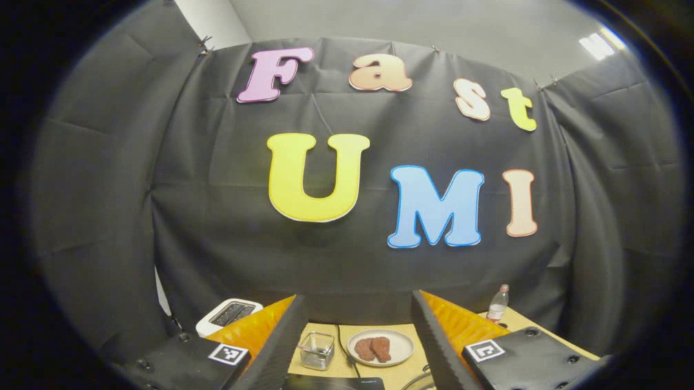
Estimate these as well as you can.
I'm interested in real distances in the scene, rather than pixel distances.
How far is it from the spot at x=346, y=344 over to the spot at x=273, y=142? Answer in a sentence.
The actual distance between the spot at x=346, y=344 and the spot at x=273, y=142 is close to 83.8 cm.
Tell which is farther away: the spot at x=346, y=344 or the spot at x=196, y=302. Answer in a sentence.
Depth comparison of the spot at x=346, y=344 and the spot at x=196, y=302: the farther is the spot at x=196, y=302.
How far does the spot at x=231, y=146 sit from the spot at x=196, y=302? Answer in a sentence.
distance from the spot at x=196, y=302 to the spot at x=231, y=146 is roughly 75.8 cm
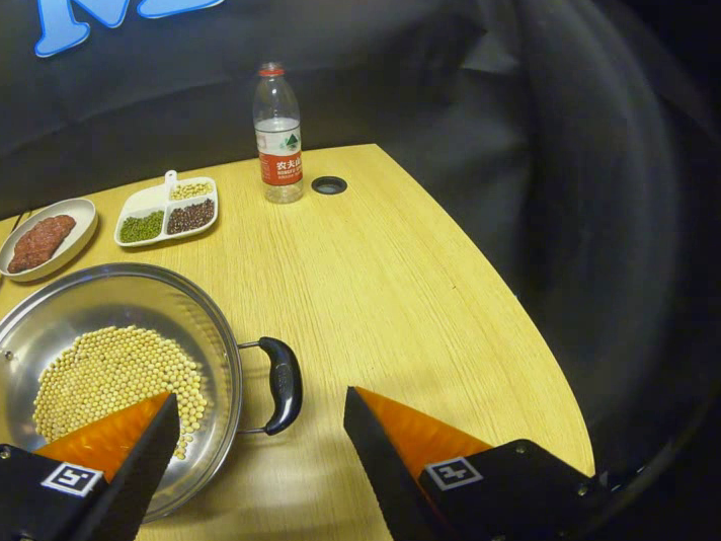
How far is it from the spot at x=271, y=465 over to the wooden tabletop near x=416, y=297? Answer in a sentence.
The actual distance between the spot at x=271, y=465 and the wooden tabletop near x=416, y=297 is close to 22.5 cm.
Tell which is farther away: the spot at x=271, y=465 or the wooden tabletop near x=416, y=297. Answer in a sentence.
Depth comparison of the spot at x=271, y=465 and the wooden tabletop near x=416, y=297: the farther is the wooden tabletop near x=416, y=297.
How far does the spot at x=66, y=267 sit from the spot at x=355, y=149? Answer in a sentence.
distance from the spot at x=355, y=149 to the spot at x=66, y=267 is roughly 56.5 cm
